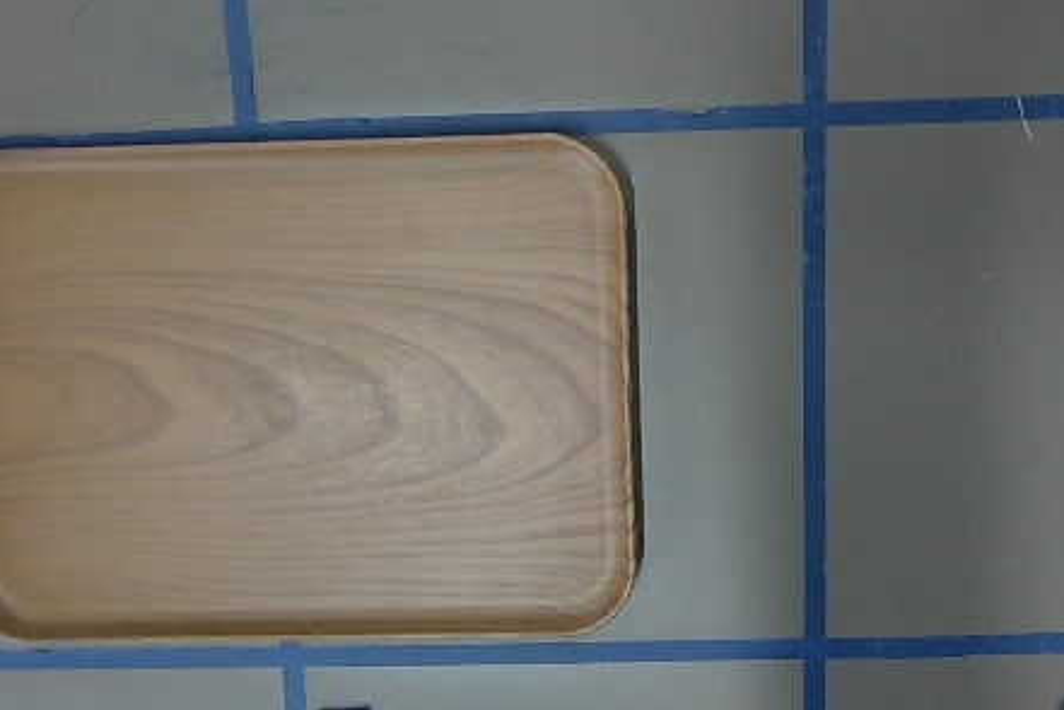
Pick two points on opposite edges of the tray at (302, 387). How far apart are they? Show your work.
Real size ≈ 22.4 cm
Edges: (268, 145), (283, 633)
Apparent size = sqrt((283 - 268)^2 + (633 - 145)^2) = 488 px
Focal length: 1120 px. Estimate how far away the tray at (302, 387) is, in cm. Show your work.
Distance from the camera = focal length * real size / apparent size = 1120 * 22.4 / 488 = 51.4 cm
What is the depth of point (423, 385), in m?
0.50
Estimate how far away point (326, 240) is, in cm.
49.0
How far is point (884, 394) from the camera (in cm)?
49.5
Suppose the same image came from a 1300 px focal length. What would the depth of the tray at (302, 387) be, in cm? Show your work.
Distance from the camera = focal length * real size / apparent size = 1300 * 22.4 / 488 = 59.7 cm
